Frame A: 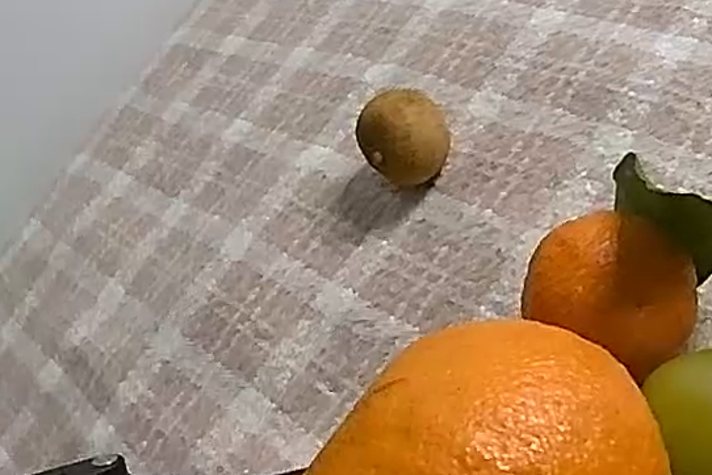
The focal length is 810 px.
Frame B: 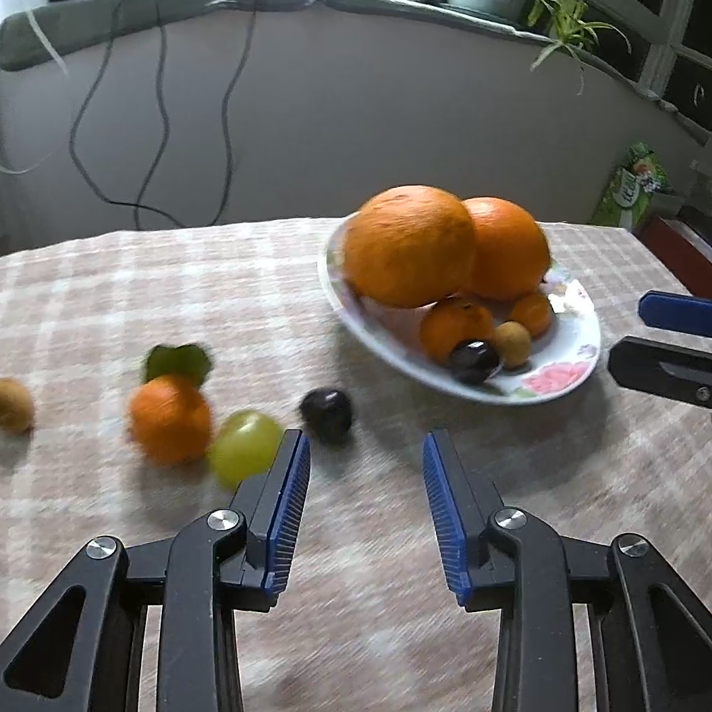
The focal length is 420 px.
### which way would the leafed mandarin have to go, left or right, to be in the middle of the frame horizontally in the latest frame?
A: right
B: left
A

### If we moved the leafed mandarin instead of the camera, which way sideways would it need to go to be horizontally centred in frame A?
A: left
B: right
A

